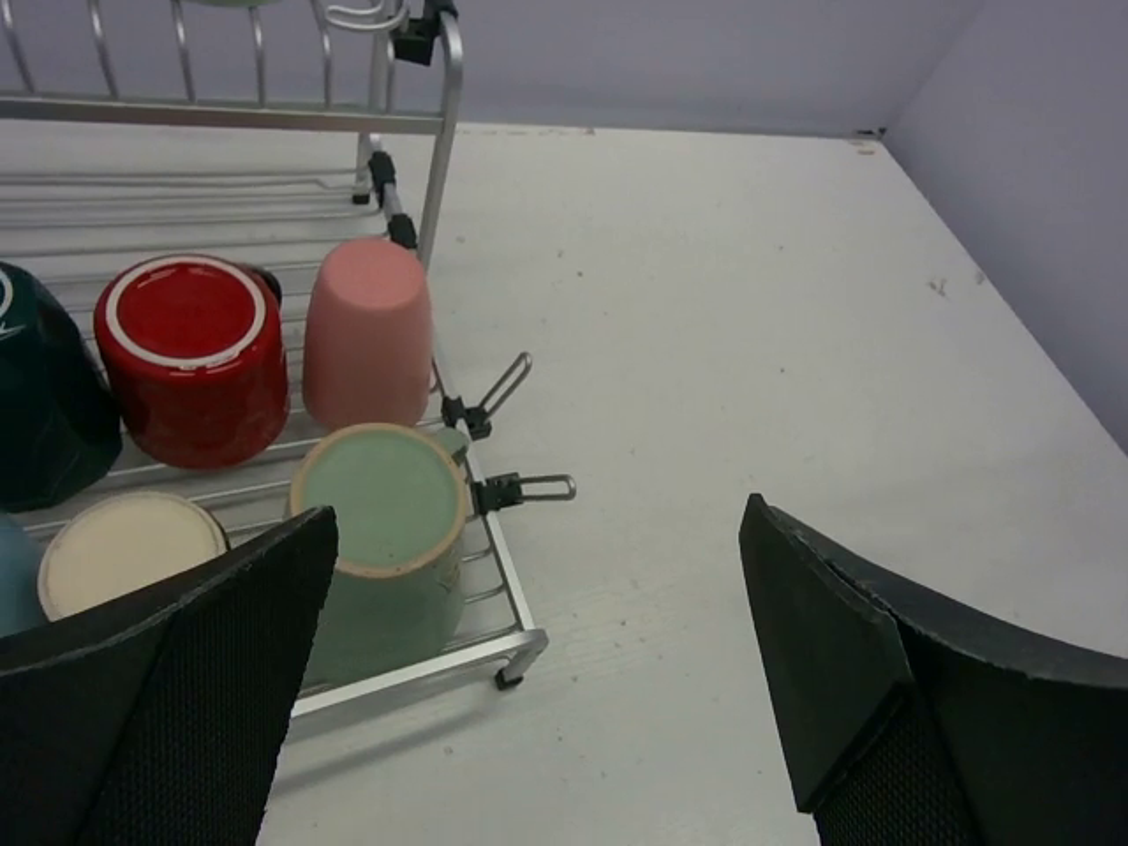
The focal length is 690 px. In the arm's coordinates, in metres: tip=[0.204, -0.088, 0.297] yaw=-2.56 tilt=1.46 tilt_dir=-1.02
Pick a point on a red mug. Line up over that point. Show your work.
Red mug: pixel (191, 353)
Where the gripper would land: (408, 766)
Gap right in the image ≈ -0.134 m
Gap up in the image ≈ 0.149 m
Image right, in the arm's axes = (cos(yaw), sin(yaw)) = (cos(-2.56), sin(-2.56)) = (-0.836, -0.549)
Image up, in the arm's axes = (-sin(yaw), cos(yaw)) = (0.549, -0.836)
Move = gap right × image right + gap up × image up = -0.134 × (-0.836, -0.549) + 0.149 × (0.549, -0.836) = (0.194, -0.051) m
Target = tip + move = (0.204, -0.088) + (0.194, -0.051) = (0.398, -0.139) m
Length of the move = √(0.194² + (-0.051)²) = 0.201 m
Already lined up (within 0.02 m)? 0.201 ≥ 0.02, so no
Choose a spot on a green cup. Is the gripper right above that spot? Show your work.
Green cup: pixel (379, 529)
Where the gripper would land: (408, 766)
Gap right in the image ≈ -0.035 m
Gap up in the image ≈ 0.062 m
Image right, in the arm's axes = (cos(yaw), sin(yaw)) = (cos(-2.56), sin(-2.56)) = (-0.836, -0.549)
Image up, in the arm's axes = (-sin(yaw), cos(yaw)) = (0.549, -0.836)
Move = gap right × image right + gap up × image up = -0.035 × (-0.836, -0.549) + 0.062 × (0.549, -0.836) = (0.063, -0.033) m
Target = tip + move = (0.204, -0.088) + (0.063, -0.033) = (0.267, -0.121) m
Length of the move = √(0.063² + (-0.033)²) = 0.071 m
Lined up (within 0.02 m)? 0.071 ≥ 0.02, so no
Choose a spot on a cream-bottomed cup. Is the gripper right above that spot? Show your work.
Cream-bottomed cup: pixel (127, 550)
Where the gripper would land: (408, 766)
Gap right in the image ≈ -0.129 m
Gap up in the image ≈ 0.050 m
Image right, in the arm's axes = (cos(yaw), sin(yaw)) = (cos(-2.56), sin(-2.56)) = (-0.836, -0.549)
Image up, in the arm's axes = (-sin(yaw), cos(yaw)) = (0.549, -0.836)
Move = gap right × image right + gap up × image up = -0.129 × (-0.836, -0.549) + 0.050 × (0.549, -0.836) = (0.135, 0.029) m
Target = tip + move = (0.204, -0.088) + (0.135, 0.029) = (0.339, -0.059) m
Length of the move = √(0.135² + 0.029²) = 0.138 m
Lined up (within 0.02 m)? 0.138 ≥ 0.02, so no
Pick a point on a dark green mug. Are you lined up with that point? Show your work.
Dark green mug: pixel (36, 397)
Where the gripper would land: (408, 766)
Gap right in the image ≈ -0.188 m
Gap up in the image ≈ 0.116 m
Image right, in the arm's axes = (cos(yaw), sin(yaw)) = (cos(-2.56), sin(-2.56)) = (-0.836, -0.549)
Image up, in the arm's axes = (-sin(yaw), cos(yaw)) = (0.549, -0.836)
Move = gap right × image right + gap up × image up = -0.188 × (-0.836, -0.549) + 0.116 × (0.549, -0.836) = (0.221, 0.006) m
Target = tip + move = (0.204, -0.088) + (0.221, 0.006) = (0.425, -0.082) m
Length of the move = √(0.221² + 0.006²) = 0.221 m
Lined up (within 0.02 m)? 0.221 ≥ 0.02, so no
